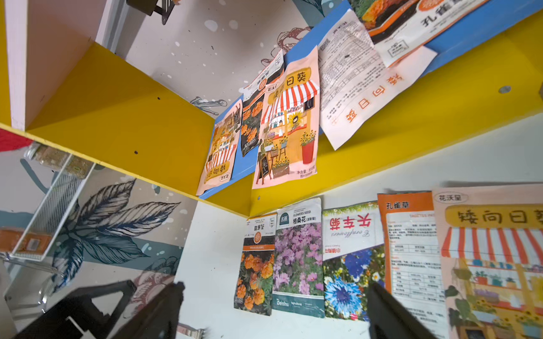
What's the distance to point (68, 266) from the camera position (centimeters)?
I'd say 57.0 cm.

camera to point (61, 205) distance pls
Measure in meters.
Roughly 0.509 m from the viewpoint.

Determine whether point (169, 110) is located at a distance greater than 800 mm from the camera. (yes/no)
No

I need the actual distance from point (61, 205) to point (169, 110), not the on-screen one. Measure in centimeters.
They're about 35.4 cm apart.

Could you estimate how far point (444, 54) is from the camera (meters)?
That's 0.184 m.

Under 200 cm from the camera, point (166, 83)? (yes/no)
Yes

